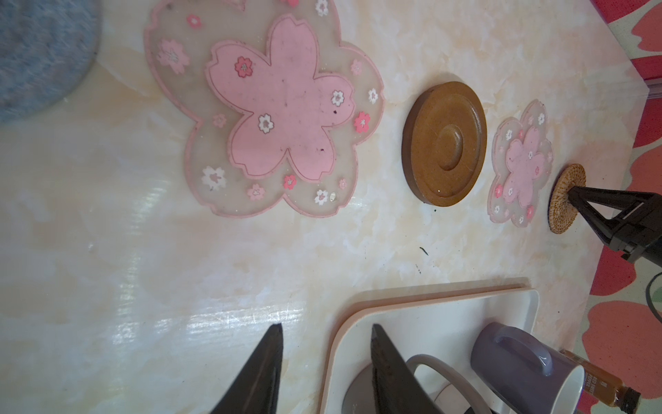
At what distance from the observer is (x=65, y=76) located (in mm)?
104

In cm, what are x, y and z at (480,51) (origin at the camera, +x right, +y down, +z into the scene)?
(15.6, -14.3, 23.4)

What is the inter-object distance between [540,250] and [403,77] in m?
0.374

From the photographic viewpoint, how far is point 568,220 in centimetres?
38.9

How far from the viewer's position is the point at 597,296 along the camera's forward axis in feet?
1.855

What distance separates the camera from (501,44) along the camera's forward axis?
246mm

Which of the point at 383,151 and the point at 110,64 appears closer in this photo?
the point at 110,64

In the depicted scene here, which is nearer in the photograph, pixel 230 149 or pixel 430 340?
pixel 230 149

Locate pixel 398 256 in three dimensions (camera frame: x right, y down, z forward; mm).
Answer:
(70, 49, 228)

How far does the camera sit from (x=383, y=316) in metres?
0.228

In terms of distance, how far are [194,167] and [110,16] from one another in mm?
75

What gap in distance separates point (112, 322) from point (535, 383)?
1.311ft

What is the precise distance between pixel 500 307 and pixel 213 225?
40.0 centimetres

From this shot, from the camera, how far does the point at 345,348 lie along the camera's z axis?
213 mm

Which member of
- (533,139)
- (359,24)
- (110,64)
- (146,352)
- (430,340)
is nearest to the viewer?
(110,64)

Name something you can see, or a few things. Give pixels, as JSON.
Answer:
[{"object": "blue-grey coaster", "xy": [35, 53]}]

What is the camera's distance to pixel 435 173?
22.1 centimetres

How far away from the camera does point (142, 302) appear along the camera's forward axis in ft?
0.448
